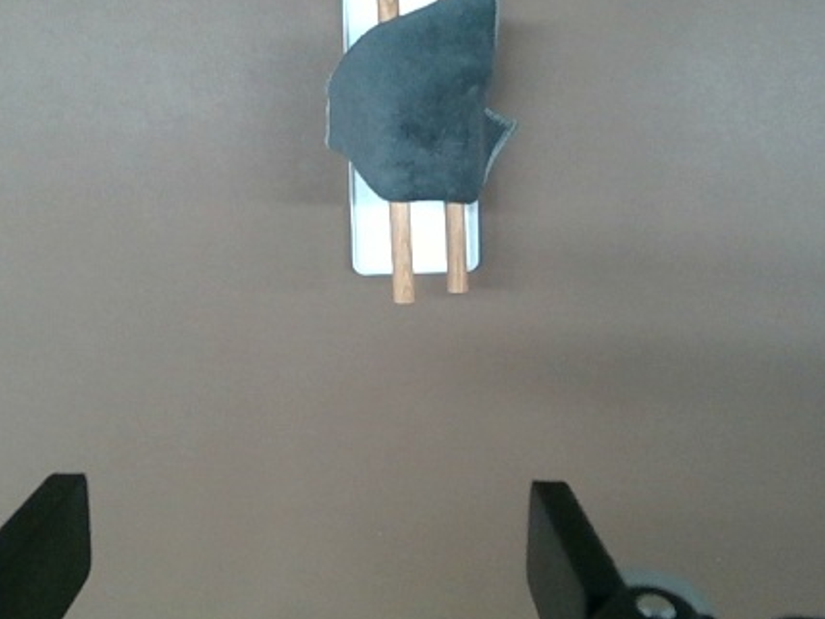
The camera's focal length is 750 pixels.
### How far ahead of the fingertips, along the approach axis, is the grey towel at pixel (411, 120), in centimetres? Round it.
34 centimetres

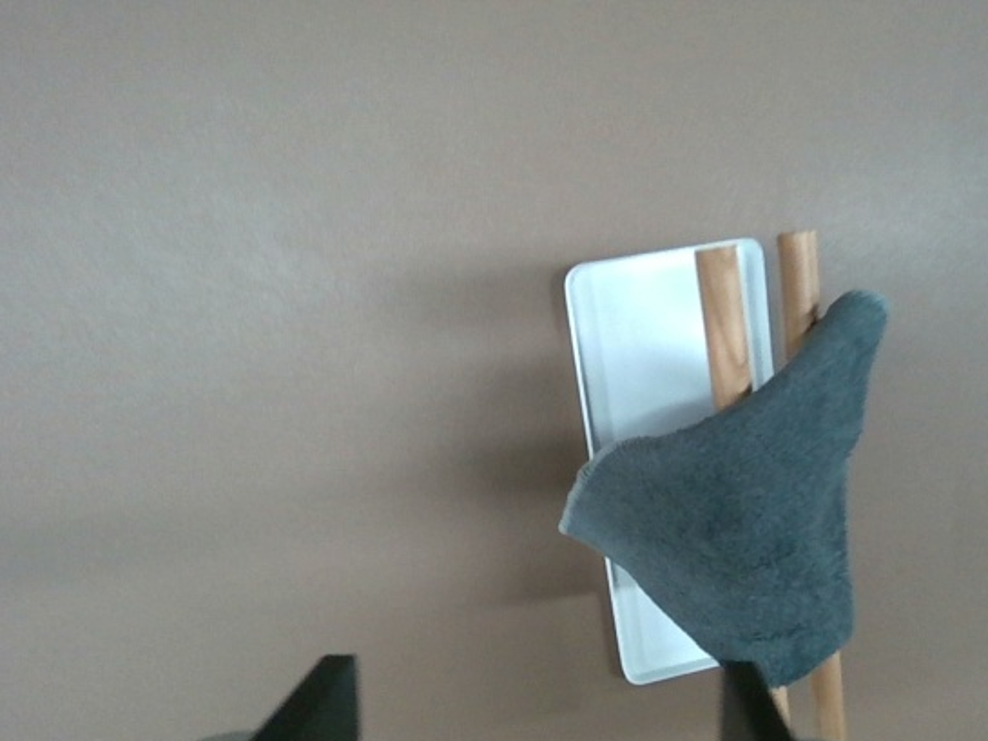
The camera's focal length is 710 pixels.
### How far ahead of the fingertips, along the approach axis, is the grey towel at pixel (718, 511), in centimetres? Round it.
10 centimetres

